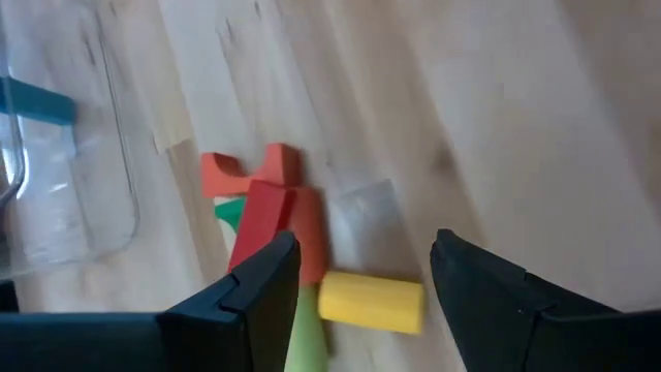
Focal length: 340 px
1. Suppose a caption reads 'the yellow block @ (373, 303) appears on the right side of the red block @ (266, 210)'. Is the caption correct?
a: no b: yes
b
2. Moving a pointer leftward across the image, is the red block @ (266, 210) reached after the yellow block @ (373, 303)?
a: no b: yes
b
